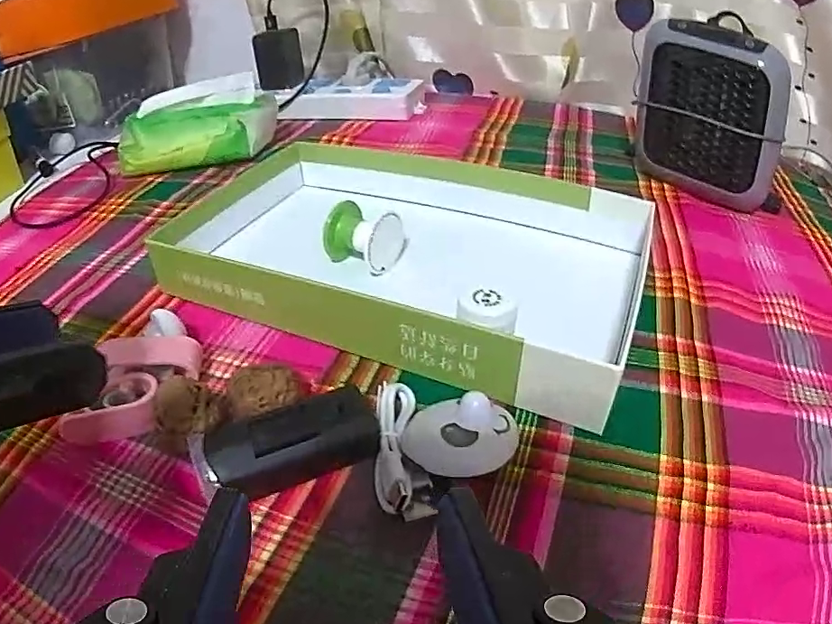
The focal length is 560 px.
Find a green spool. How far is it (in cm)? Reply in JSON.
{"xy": [361, 234], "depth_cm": 28.2}
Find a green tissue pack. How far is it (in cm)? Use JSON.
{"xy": [198, 130], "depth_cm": 44.2}
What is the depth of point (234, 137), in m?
0.421
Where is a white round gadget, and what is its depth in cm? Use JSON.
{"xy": [460, 442], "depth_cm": 17.5}
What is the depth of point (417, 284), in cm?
28.1
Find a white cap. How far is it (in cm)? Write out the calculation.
Pixel: (487, 306)
Endpoints: (459, 300), (516, 316)
Span in pixels = sqrt((516 - 459)^2 + (316 - 300)^2) = 59 px
Actual span ≈ 2.6 cm
Distance = focal length * actual span / span in pixels = 560 * 2.6 / 59 = 24.7 cm
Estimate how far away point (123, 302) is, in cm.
30.4
